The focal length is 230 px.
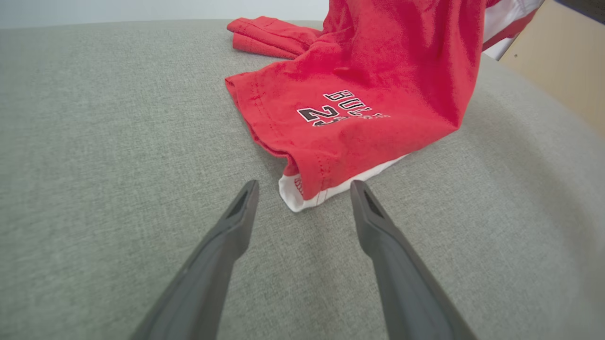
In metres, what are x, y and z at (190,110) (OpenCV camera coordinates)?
(-0.074, -0.036, 0.155)

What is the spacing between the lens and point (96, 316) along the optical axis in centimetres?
8.5

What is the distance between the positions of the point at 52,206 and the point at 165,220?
51 millimetres

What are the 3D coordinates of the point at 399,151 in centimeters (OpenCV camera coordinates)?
(7.0, -0.9, 16.5)

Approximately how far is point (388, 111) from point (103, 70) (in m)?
0.22

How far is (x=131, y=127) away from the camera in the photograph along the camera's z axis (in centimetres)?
13.7

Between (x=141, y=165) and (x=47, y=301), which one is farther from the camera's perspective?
(x=141, y=165)

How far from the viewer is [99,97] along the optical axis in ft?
0.48

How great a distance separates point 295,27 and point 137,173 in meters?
0.21

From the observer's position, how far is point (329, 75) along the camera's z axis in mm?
212

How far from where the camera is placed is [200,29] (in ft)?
0.81

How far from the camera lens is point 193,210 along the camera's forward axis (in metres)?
0.12

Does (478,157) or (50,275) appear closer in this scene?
(50,275)

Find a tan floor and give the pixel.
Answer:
(562, 62)

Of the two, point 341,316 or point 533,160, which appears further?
point 533,160

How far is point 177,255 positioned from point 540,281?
0.779ft

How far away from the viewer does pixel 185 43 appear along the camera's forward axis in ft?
0.71

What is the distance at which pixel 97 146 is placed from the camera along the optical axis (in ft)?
0.41

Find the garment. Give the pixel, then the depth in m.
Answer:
[331,123], 0.156 m
